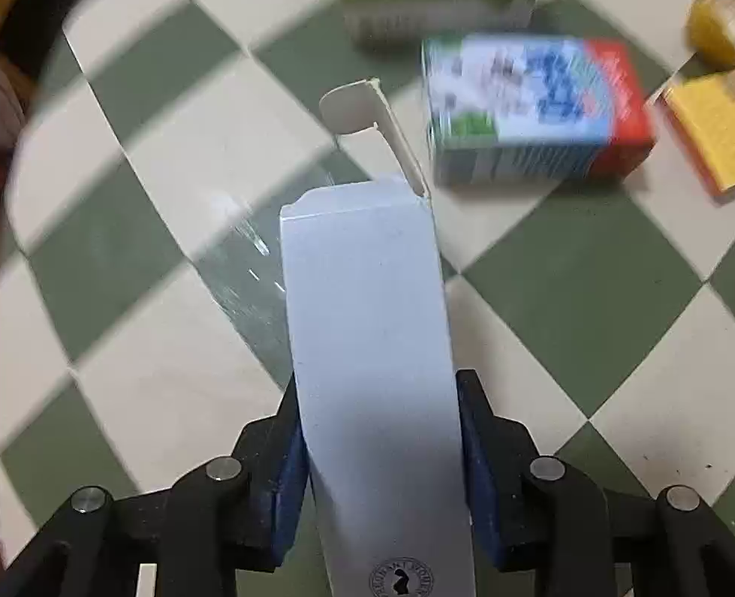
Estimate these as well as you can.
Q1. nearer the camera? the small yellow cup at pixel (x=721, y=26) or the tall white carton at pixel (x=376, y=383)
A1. The tall white carton

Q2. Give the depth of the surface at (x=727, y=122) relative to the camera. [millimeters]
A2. 157 mm

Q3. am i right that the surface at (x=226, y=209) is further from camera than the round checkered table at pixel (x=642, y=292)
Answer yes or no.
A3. Yes

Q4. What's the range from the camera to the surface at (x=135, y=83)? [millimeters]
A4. 208 mm

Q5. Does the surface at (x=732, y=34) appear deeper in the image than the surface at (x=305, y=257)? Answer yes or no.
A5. Yes

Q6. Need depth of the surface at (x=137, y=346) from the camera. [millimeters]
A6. 181 mm

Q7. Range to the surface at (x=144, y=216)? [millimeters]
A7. 192 mm

